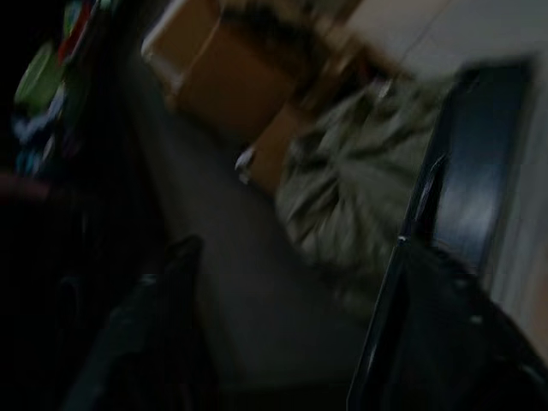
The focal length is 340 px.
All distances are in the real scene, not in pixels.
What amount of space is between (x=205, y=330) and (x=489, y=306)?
0.440m

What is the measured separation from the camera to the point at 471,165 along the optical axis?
16.0 centimetres

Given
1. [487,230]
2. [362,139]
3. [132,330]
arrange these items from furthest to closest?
[362,139], [487,230], [132,330]

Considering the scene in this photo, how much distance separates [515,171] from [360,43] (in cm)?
85.9

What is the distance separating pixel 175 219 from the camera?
0.619 m

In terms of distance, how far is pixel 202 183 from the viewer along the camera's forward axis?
805 mm

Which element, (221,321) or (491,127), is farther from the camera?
(221,321)

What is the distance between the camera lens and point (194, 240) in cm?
12.3

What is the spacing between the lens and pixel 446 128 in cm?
17.7

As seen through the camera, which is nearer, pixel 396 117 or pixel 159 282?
pixel 159 282

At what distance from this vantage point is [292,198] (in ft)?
2.363

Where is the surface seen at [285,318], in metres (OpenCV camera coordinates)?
(0.019, 0.194, 0.587)

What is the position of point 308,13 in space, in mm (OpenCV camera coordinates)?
(99, -569, 989)

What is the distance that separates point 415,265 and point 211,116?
839mm

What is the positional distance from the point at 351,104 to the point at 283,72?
240mm

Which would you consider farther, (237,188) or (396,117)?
(237,188)

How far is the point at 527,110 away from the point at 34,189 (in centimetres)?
111.6

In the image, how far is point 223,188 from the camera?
853 millimetres

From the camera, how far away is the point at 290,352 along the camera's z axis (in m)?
0.527

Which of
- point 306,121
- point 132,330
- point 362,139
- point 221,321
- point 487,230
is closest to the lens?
point 132,330

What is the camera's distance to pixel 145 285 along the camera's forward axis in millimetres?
77

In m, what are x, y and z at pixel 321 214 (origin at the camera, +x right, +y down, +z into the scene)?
(0.096, 0.016, 0.700)

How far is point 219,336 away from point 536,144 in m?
0.423
